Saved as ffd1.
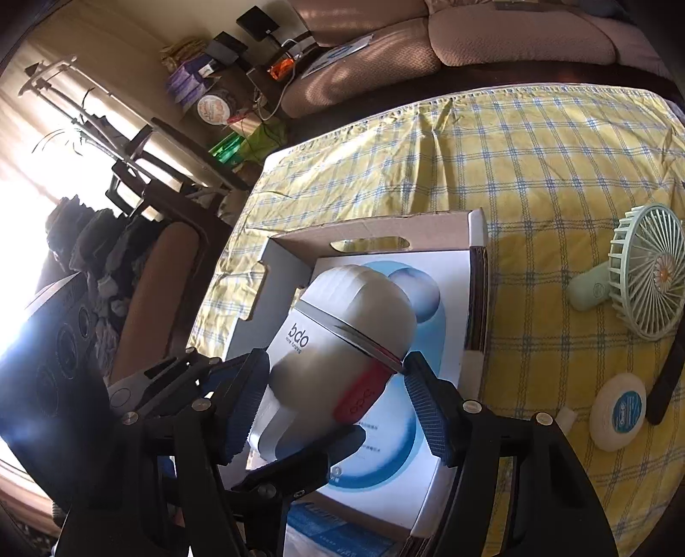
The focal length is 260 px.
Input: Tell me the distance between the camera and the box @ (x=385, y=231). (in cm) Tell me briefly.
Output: Roughly 17.6 cm from the viewpoint.
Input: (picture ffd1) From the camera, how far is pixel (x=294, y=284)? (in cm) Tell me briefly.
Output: 24.8 cm from the camera.
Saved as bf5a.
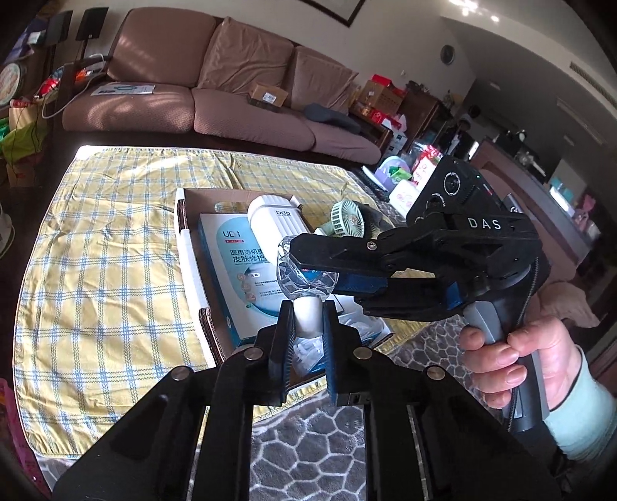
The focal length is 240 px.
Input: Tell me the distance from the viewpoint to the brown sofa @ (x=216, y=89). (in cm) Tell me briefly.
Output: The camera is 107.0 cm from the brown sofa @ (x=216, y=89).
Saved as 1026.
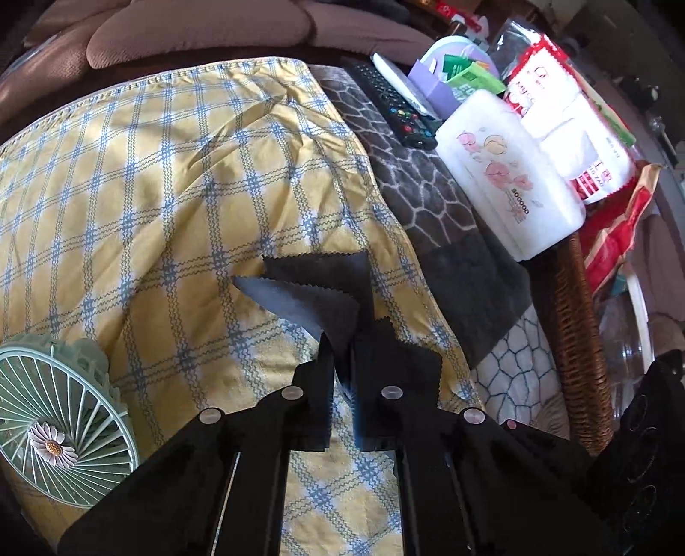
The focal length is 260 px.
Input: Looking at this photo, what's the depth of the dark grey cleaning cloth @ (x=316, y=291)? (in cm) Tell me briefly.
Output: Depth: 12.2 cm.
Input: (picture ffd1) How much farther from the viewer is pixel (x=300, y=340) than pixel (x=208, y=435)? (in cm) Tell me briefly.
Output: Pixel (x=300, y=340) sits 5.4 cm further back.
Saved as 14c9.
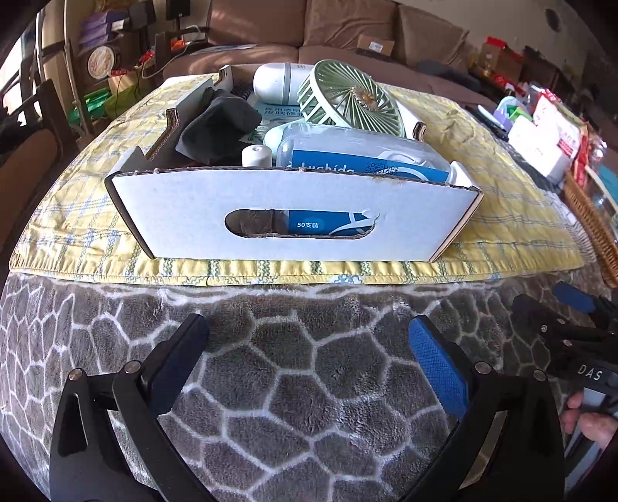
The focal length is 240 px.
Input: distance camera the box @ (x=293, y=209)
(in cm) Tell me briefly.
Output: It's 9.7 cm away.
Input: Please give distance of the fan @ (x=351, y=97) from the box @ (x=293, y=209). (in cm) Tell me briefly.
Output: I get 9.6 cm.
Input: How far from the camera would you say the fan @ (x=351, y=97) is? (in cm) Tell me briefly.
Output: Its depth is about 13.1 cm.
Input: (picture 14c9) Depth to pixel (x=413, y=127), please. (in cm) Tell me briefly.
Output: Looks like 14.6 cm.
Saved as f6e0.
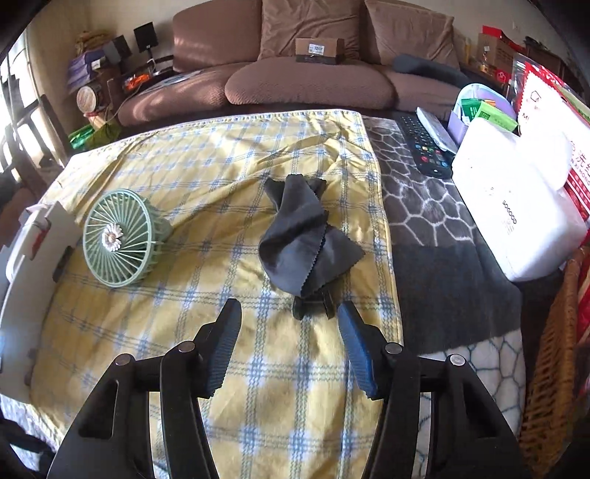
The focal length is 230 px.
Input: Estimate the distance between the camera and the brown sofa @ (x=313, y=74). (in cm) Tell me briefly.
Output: The depth is 63.8 cm.
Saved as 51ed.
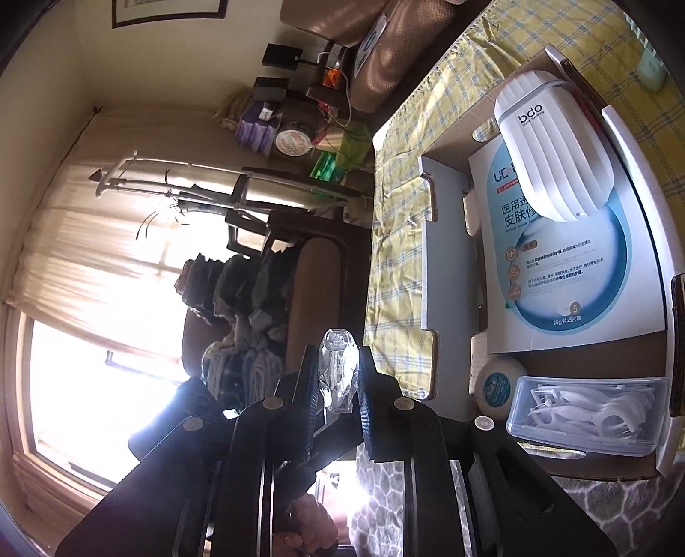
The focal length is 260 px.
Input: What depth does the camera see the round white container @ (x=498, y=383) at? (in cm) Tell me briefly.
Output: It's about 15.2 cm away.
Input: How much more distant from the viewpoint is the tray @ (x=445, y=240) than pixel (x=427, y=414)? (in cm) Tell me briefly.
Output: About 13.8 cm further away.
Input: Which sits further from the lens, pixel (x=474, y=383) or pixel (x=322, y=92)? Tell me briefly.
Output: Probably pixel (x=322, y=92).
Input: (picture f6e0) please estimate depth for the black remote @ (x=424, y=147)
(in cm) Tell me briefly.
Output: The camera is 24.1 cm from the black remote @ (x=424, y=147).
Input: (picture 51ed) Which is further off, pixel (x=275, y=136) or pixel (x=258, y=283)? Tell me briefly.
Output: I'd go with pixel (x=275, y=136).
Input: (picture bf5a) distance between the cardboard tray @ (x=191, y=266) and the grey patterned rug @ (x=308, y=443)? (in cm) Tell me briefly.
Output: Somewhere around 20.0 cm.
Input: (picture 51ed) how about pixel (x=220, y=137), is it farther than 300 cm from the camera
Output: No.
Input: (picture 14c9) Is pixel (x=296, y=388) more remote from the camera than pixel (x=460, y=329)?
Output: No.
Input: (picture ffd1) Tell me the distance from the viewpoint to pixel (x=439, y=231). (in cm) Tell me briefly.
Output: Pixel (x=439, y=231) sits about 15.6 cm away.
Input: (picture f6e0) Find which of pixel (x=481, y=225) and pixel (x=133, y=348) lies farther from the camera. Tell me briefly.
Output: It's pixel (x=481, y=225).
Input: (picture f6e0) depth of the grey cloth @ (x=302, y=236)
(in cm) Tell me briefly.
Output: The depth is 16.9 cm.
